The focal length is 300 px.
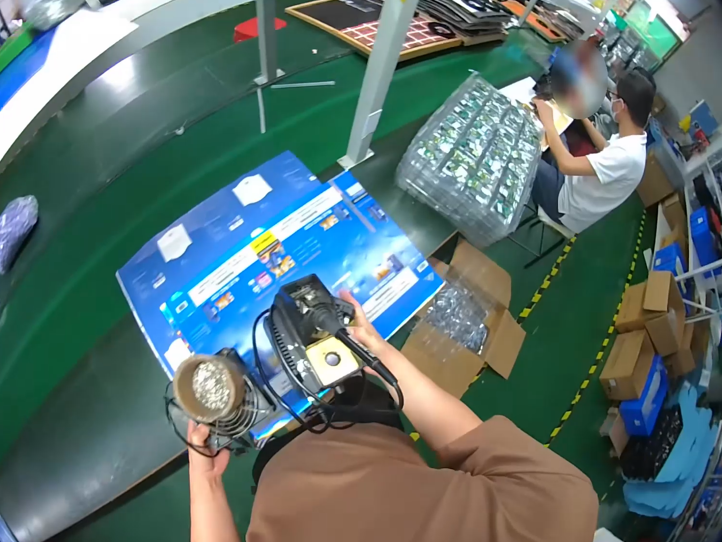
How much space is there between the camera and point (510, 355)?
1412mm

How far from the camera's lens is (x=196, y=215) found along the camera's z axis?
0.635 m

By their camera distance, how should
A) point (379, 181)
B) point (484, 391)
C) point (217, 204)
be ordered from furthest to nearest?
point (484, 391) → point (379, 181) → point (217, 204)

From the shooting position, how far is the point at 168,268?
581 mm

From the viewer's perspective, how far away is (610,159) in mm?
719

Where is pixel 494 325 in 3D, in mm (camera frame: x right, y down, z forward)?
(686, 274, 1404)

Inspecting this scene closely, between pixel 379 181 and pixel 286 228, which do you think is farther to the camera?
pixel 379 181

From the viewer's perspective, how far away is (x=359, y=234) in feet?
2.281

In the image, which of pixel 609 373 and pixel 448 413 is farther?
pixel 609 373

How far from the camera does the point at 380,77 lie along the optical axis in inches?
18.40

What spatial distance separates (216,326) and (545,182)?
4.490 ft

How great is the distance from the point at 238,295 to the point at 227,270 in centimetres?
6.1

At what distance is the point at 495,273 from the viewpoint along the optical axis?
1411 millimetres

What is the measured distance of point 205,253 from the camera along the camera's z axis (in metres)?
0.602

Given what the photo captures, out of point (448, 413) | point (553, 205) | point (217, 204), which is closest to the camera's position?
point (448, 413)

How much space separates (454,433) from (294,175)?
2.103 ft

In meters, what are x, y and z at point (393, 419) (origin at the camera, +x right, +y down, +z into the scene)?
(0.059, 0.260, 0.475)

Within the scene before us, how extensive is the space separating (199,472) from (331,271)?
48.5 centimetres

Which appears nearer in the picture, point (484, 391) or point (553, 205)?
point (553, 205)

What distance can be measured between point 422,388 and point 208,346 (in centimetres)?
43.9

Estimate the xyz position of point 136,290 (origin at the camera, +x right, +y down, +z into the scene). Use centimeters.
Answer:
(-52.1, 4.3, 54.9)

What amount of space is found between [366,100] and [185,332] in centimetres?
61.8

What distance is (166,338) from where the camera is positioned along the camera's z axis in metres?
0.546
